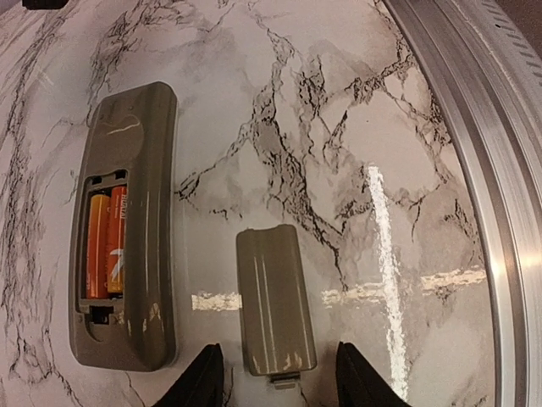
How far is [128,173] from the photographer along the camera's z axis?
10.5 centimetres

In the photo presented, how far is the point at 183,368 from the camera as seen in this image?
0.10 meters

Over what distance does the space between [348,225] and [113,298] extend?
95mm

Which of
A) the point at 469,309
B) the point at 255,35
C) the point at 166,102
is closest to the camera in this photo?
the point at 469,309

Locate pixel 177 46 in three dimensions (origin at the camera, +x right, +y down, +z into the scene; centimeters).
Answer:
(-6.5, -10.7, 16.0)

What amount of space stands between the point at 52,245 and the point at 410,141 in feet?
0.63

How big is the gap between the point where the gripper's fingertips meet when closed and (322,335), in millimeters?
18

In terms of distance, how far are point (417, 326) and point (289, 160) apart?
0.09m

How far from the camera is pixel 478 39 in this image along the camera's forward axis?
147 millimetres

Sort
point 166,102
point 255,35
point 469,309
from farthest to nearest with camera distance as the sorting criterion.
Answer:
1. point 255,35
2. point 166,102
3. point 469,309

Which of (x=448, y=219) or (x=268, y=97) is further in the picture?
(x=268, y=97)

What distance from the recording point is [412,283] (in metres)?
0.10

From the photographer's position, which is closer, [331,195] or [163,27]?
[331,195]

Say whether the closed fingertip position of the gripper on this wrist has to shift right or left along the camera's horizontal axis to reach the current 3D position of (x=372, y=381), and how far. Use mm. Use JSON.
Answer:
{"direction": "right", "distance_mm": 25}

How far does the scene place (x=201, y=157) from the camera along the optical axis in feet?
0.42

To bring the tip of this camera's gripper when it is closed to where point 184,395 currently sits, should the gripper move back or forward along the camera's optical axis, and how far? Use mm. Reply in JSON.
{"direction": "back", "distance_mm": 33}

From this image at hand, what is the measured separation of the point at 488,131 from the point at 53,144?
0.26 metres

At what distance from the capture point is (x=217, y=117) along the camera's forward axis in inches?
5.33

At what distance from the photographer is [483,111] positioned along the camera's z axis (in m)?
0.13

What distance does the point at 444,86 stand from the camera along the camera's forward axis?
13.3 cm

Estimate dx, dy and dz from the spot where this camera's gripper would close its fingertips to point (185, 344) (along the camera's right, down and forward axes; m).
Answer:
(-0.037, 0.000, 0.008)

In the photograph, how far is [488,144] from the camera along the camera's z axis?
119mm

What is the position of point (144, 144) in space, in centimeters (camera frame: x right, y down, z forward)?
(-5.6, -2.7, 11.0)

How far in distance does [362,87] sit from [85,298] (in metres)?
0.16

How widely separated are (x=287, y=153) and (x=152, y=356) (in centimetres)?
9.8

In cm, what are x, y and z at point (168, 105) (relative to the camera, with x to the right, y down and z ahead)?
(-5.1, -4.9, 12.4)

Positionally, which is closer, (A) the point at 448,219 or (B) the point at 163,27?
(A) the point at 448,219
